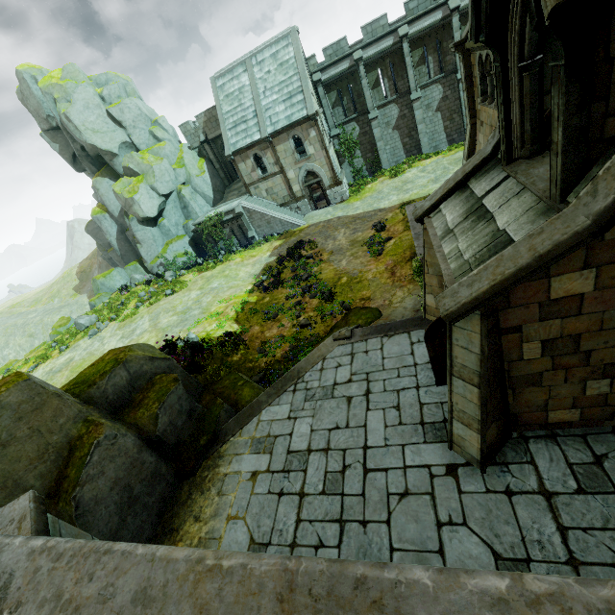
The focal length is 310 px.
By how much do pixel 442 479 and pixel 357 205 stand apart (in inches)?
916

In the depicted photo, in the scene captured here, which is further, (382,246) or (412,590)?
(382,246)

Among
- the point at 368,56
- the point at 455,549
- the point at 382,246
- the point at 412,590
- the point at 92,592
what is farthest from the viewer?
the point at 368,56

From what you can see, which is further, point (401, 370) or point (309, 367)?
point (309, 367)

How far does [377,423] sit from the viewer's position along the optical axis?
8.41m

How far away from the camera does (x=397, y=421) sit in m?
8.22

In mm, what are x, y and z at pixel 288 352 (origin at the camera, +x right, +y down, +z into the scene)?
(-865, 2062, 14188)

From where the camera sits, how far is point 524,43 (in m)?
5.16

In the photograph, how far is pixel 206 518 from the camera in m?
8.25

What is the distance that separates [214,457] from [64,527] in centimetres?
581

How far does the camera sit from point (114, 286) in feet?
99.0

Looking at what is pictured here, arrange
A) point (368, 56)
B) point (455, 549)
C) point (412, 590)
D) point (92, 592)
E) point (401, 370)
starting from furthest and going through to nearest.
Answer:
point (368, 56), point (401, 370), point (455, 549), point (92, 592), point (412, 590)

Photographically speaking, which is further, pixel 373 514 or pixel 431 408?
pixel 431 408

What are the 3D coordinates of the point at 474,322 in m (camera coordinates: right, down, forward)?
(2.79, 0.25, 5.14)

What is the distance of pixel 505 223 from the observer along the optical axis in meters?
5.43

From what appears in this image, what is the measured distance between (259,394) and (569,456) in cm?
922

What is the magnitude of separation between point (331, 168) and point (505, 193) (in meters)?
23.5

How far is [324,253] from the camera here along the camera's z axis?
840 inches

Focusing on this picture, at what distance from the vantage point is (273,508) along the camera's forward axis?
25.3ft

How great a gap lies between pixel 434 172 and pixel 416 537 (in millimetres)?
25390

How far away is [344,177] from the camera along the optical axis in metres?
30.6

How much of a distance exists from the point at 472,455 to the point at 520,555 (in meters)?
1.70

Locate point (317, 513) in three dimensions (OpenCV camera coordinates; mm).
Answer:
(237, 4839, 7219)
